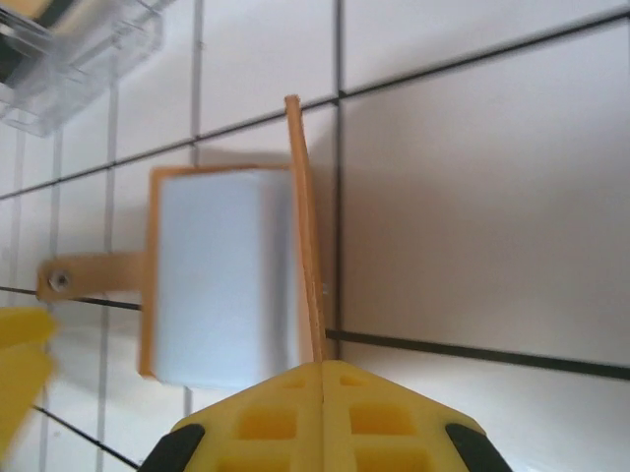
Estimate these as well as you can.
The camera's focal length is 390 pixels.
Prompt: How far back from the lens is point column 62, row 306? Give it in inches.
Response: 12.7

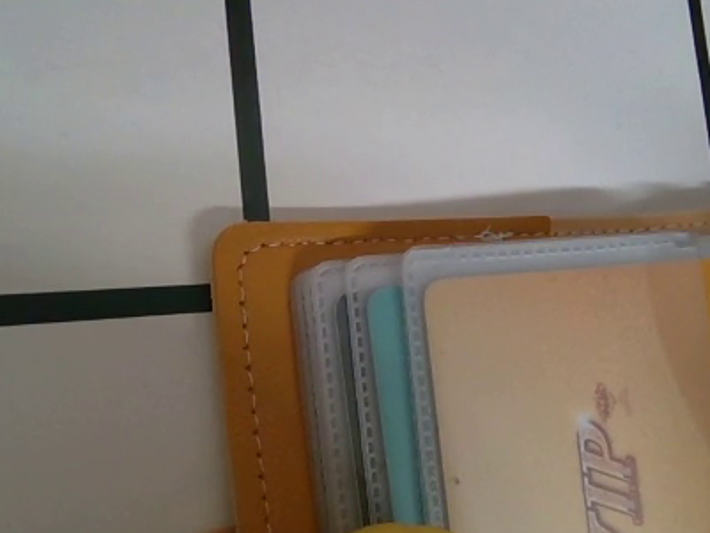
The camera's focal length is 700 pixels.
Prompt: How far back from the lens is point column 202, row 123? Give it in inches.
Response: 4.1

